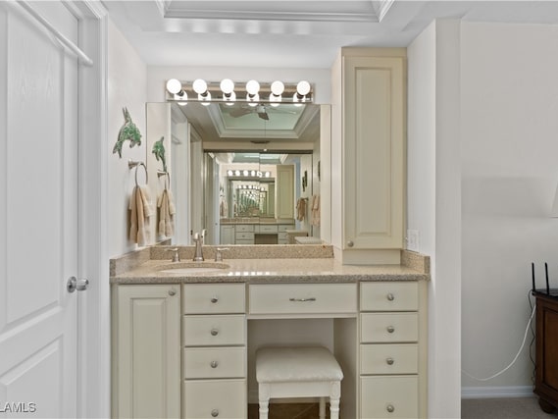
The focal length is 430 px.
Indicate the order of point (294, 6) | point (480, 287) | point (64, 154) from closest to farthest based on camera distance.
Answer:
point (64, 154)
point (294, 6)
point (480, 287)

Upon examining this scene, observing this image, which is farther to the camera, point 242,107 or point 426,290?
point 242,107

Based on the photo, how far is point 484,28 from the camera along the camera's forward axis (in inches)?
110

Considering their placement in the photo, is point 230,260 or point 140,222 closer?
point 140,222

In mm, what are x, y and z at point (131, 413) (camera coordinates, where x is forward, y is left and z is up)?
(2198, 745, -1033)

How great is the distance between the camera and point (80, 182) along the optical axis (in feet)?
6.45

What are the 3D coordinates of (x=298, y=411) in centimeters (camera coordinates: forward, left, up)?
(274, -12, -128)

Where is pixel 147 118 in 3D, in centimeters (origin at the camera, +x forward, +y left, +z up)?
(284, 86, 60)

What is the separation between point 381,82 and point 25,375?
2.25m

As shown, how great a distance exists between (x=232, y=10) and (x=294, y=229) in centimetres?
146

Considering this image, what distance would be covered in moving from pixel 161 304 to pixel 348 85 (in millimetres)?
1618

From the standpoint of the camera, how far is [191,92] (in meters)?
2.85

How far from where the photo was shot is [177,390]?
87.1 inches

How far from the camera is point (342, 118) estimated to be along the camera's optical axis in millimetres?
2553

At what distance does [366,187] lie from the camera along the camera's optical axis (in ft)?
8.41

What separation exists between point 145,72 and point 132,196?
0.90 metres

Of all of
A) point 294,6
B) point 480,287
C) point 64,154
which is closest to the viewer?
point 64,154

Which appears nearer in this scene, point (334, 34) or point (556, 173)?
point (334, 34)

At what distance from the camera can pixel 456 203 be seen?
85.9 inches

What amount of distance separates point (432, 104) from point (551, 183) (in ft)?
4.08

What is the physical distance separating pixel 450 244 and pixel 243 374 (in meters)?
1.25

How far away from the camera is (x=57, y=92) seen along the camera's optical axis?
1.76m

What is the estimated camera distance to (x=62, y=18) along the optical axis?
5.90 ft
